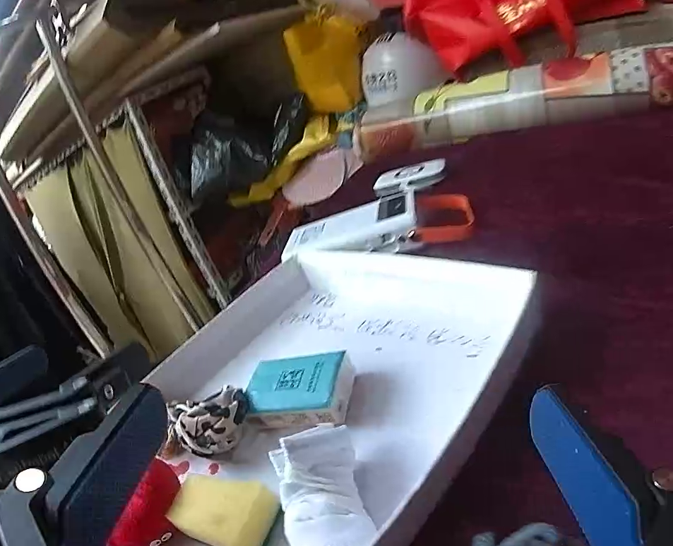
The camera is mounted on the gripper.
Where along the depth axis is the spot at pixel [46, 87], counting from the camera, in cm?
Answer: Approximately 78.4 cm.
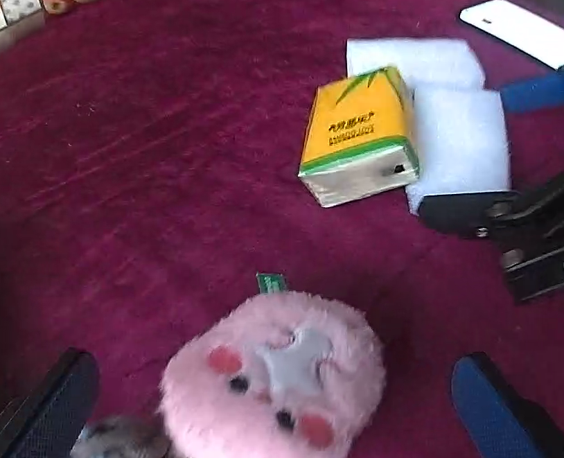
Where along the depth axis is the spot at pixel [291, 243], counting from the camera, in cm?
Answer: Approximately 19.6 cm.
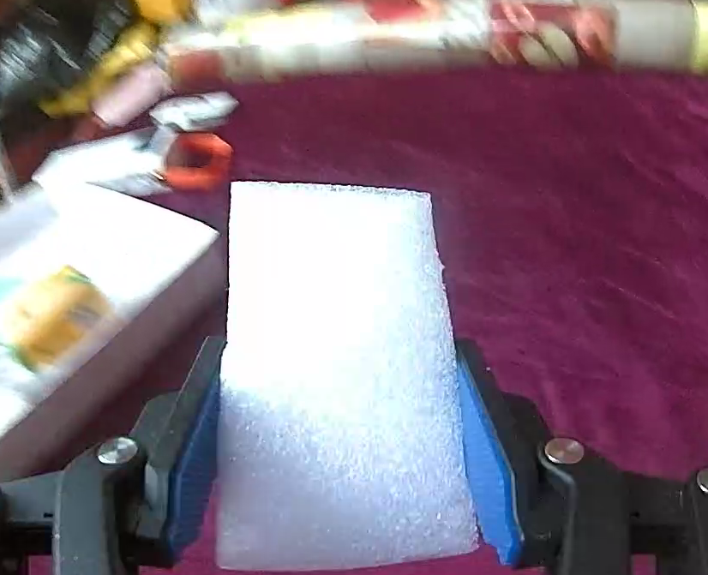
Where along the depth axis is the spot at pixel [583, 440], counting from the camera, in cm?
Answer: Approximately 23.0 cm.
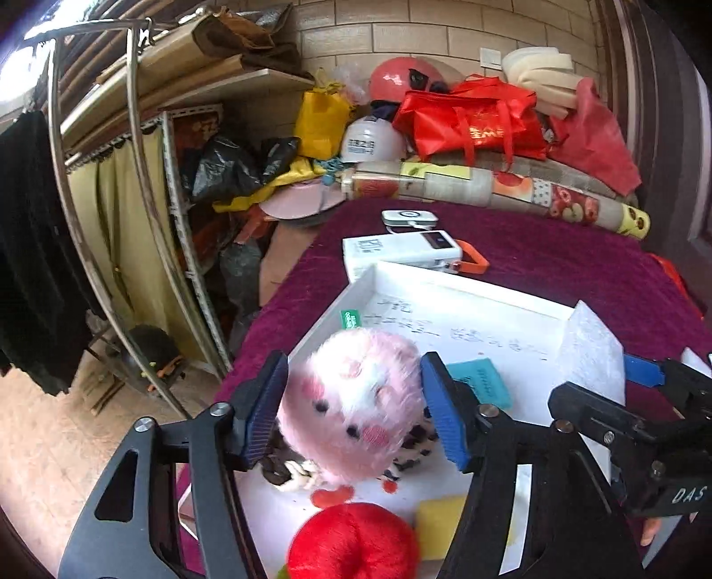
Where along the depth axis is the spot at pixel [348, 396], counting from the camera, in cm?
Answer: Approximately 10.1 cm.
